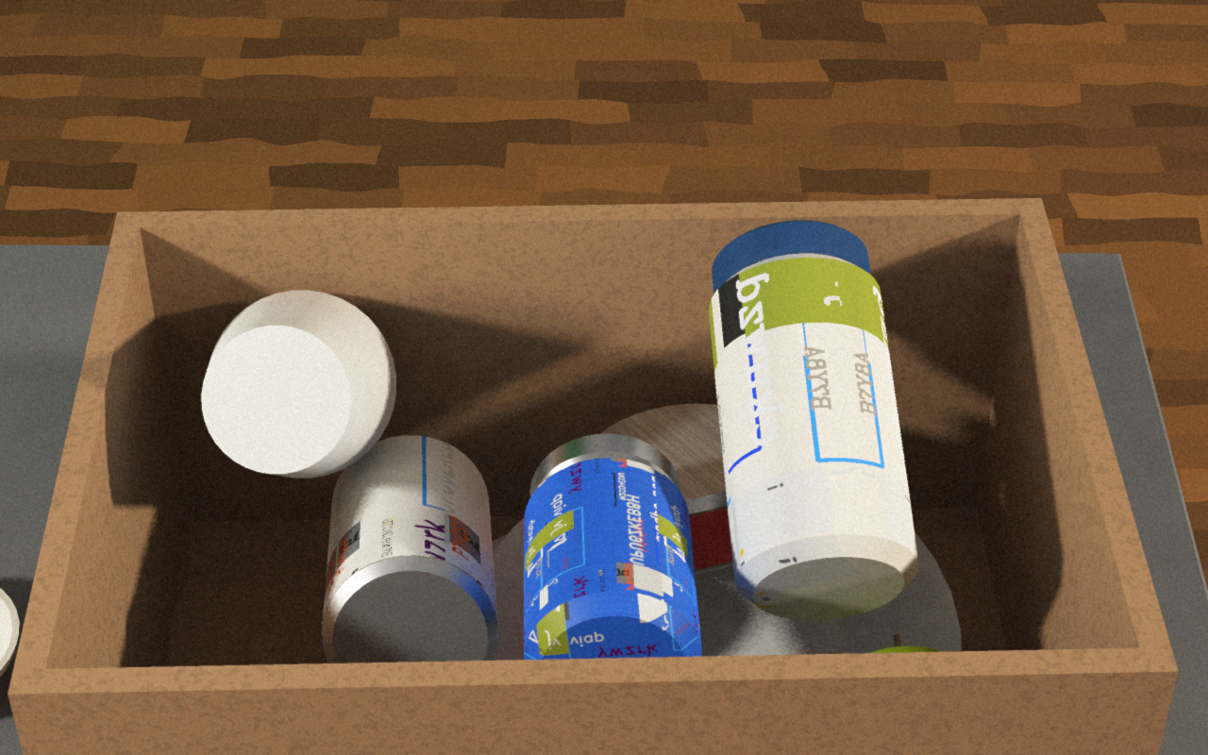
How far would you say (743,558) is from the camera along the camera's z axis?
0.822 m

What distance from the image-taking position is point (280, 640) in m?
0.977

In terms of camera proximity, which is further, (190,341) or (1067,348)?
(190,341)

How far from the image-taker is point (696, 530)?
890 millimetres

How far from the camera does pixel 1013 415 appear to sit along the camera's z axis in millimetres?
952

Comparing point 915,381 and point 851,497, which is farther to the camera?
point 915,381

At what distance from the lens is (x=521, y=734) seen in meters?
0.754

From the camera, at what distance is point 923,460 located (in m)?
1.019

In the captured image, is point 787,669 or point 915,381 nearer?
point 787,669

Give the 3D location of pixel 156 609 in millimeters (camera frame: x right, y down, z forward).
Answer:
(-186, 96, 946)

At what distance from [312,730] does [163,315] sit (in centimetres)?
26.4

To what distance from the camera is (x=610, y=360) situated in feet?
3.201

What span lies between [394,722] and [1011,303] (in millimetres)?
346

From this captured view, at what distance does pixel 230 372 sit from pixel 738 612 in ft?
0.800

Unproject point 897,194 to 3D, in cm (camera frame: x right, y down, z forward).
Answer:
(35.5, -22.1, 275.5)

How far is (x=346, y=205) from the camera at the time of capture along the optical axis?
8.983 ft

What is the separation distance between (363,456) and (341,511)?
0.037 m
